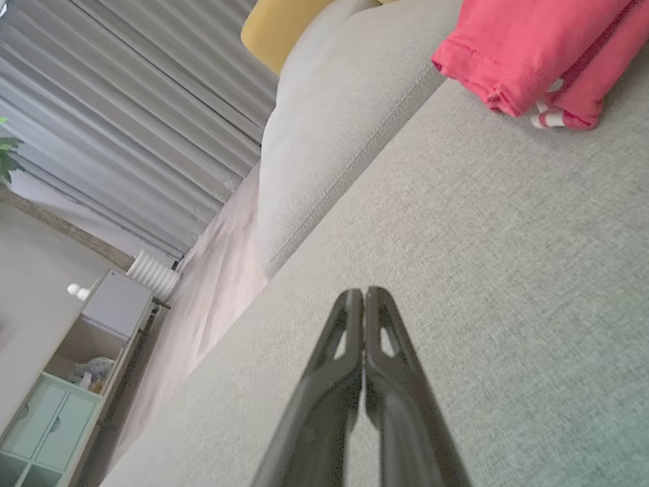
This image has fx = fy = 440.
[request] How far away from the viewer does the point at (106,334) sit? [m] No need to be exact.
[reply] 2.7 meters
[request] Report the depth value at the point at (570,188). [m] No need to be exact.
[reply] 0.2 meters
[request] Who is nearer to the camera, the point at (181,148) or the point at (20,387)?
[reply] the point at (20,387)
[request] Is distance camera to the point at (151,399) smaller than 0.9 meters? Yes or no?
[reply] no
[request] Say how far the point at (38,275) is from the point at (112,84). [m] No need to be exact.
[reply] 1.5 meters
